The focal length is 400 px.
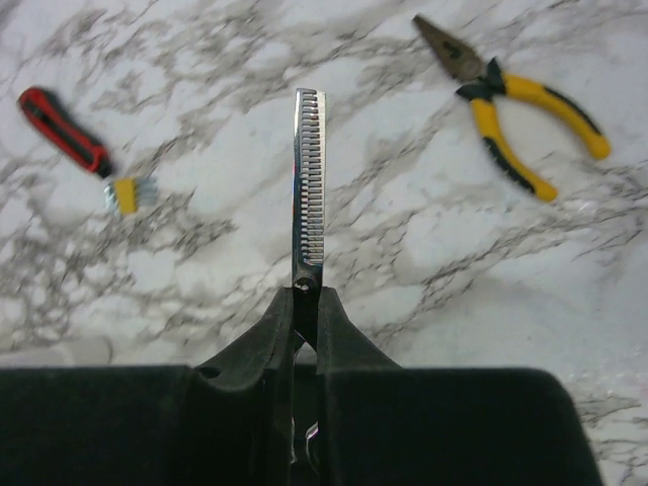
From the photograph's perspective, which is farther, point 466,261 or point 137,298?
point 137,298

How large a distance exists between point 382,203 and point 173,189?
0.196 meters

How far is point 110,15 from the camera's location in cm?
40.2

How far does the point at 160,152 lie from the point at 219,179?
73 millimetres

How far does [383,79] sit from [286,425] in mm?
285

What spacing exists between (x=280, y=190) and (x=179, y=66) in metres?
0.163

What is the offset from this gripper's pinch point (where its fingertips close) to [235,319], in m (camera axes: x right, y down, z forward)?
(-0.072, 0.044, 0.191)

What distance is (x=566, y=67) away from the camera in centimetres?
26.1

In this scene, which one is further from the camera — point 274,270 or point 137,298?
point 137,298

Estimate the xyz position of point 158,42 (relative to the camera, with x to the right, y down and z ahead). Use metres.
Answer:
(-0.162, -0.196, 0.380)

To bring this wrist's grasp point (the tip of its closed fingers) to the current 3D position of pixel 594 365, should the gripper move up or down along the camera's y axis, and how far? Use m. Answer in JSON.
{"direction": "down", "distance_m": 0.057}

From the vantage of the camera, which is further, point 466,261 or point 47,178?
point 47,178

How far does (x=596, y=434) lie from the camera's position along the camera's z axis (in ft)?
0.815

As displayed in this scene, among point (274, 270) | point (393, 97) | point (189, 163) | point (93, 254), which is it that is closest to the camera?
point (393, 97)

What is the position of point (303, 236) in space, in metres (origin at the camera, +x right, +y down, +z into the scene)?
(-0.008, -0.003, 0.144)

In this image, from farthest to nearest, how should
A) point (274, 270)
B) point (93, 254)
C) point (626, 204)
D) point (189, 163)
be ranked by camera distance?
point (93, 254)
point (189, 163)
point (274, 270)
point (626, 204)

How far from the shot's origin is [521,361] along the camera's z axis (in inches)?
10.41

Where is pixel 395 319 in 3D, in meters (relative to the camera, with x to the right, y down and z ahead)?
(0.051, 0.055, 0.294)

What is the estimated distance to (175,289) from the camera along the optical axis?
363 millimetres

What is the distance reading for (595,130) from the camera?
9.52 inches

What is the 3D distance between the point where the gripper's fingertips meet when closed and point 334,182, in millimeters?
179

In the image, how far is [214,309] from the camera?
1.141 feet

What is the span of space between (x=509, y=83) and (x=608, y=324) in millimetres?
167

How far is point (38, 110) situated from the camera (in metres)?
0.405

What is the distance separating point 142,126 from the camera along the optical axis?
1.255 feet

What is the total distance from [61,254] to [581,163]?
1.565 feet

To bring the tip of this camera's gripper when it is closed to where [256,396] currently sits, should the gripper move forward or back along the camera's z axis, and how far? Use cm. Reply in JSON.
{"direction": "back", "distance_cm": 10.4}
